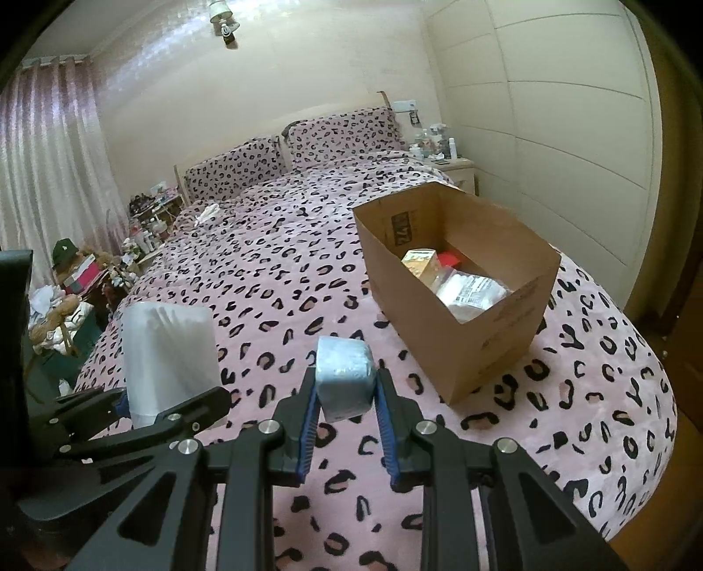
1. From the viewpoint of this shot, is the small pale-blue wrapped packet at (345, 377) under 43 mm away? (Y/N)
N
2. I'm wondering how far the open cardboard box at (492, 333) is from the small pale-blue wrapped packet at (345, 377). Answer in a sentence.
It comes to 174 mm.
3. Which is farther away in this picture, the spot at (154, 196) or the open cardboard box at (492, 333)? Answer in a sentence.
The spot at (154, 196) is further away.
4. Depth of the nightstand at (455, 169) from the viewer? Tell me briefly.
1494 mm, roughly.
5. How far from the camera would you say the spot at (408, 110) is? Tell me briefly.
Roughly 1546 mm.
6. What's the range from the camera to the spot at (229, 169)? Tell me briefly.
Depth: 1565 mm.
